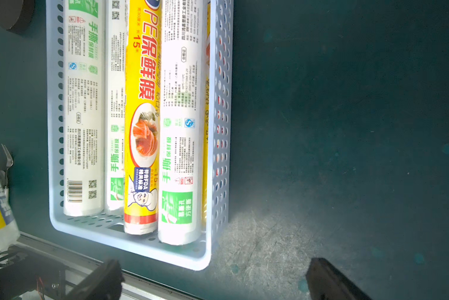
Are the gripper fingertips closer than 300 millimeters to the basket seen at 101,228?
yes
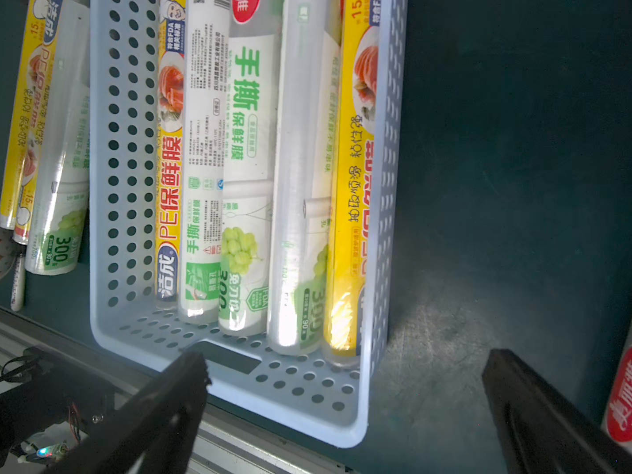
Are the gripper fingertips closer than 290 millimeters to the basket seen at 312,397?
yes
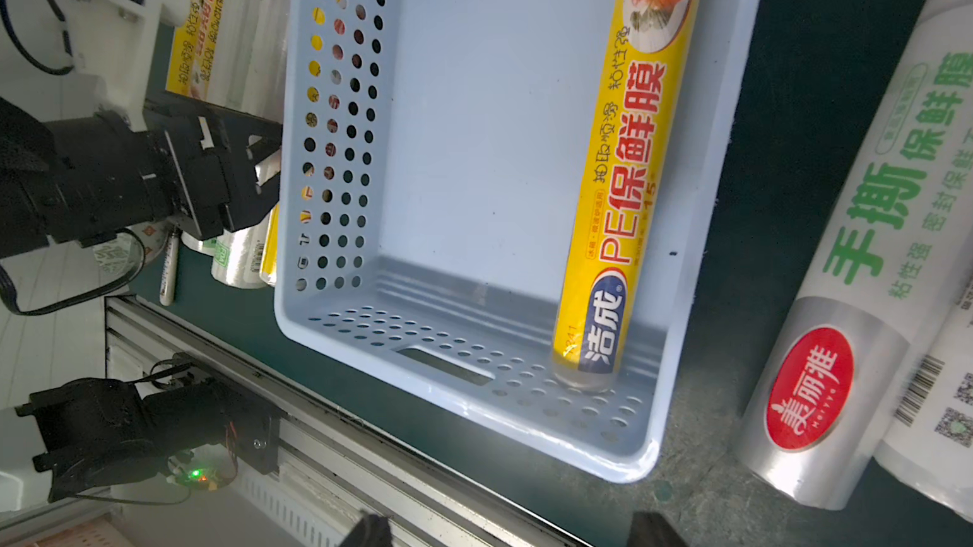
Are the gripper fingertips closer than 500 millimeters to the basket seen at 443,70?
yes
